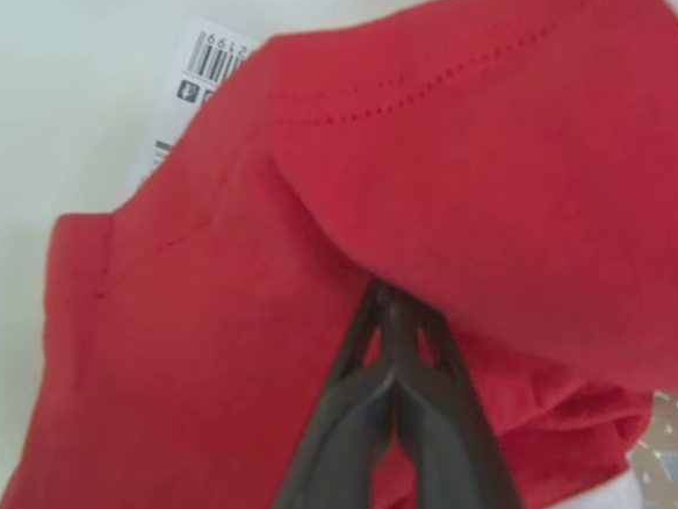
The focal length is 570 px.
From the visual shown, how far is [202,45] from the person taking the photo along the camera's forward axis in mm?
165

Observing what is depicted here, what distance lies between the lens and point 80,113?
0.16 m

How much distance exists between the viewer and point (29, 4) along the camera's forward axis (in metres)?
0.16

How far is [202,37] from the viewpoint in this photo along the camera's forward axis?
165 millimetres

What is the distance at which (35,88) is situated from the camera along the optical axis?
15.9cm

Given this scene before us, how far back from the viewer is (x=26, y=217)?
16.3cm

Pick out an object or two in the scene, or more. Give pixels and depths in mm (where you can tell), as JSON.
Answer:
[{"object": "barcode label", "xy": [214, 56], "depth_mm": 166}, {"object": "red garment", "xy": [533, 166]}]

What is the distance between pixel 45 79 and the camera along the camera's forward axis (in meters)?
0.16
